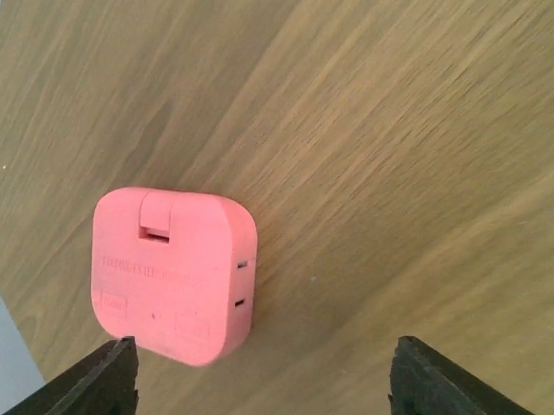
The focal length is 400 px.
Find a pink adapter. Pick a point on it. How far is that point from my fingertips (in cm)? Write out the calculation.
Where the fingertips would meet: pixel (261, 363), depth: about 9.5 cm
Pink adapter: pixel (173, 254), depth: about 13.2 cm
Ahead = object depth - fingertip depth = 13.2 - 9.5 = 3.7 cm
Right of the fingertips: about -2.9 cm
Down from the fingertips: about -2.3 cm
Distance = sqrt(ahead^2 + right^2 + down^2) = sqrt(3.7^2 + (-2.9)^2 + (-2.3)^2) = 5.2 cm
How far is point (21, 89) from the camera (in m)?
0.201
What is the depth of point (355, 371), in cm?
12.0
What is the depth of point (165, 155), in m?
0.154
